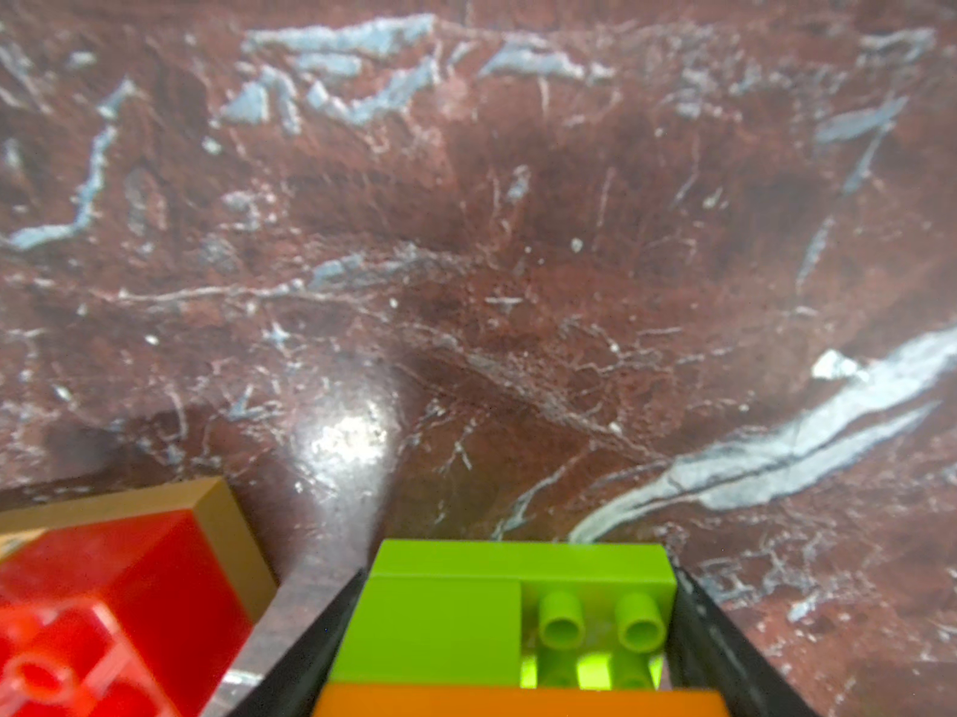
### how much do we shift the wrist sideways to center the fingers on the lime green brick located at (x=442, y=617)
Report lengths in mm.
left by 15 millimetres

